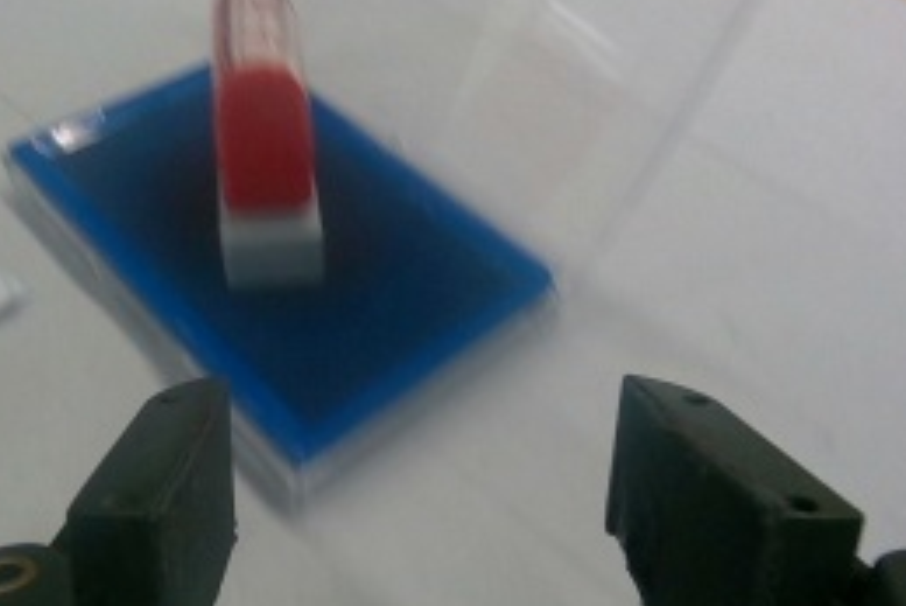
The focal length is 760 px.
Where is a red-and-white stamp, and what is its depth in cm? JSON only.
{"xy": [271, 152], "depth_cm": 16.7}
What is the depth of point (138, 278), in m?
0.186
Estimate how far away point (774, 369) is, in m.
0.197
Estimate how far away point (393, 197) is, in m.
0.204
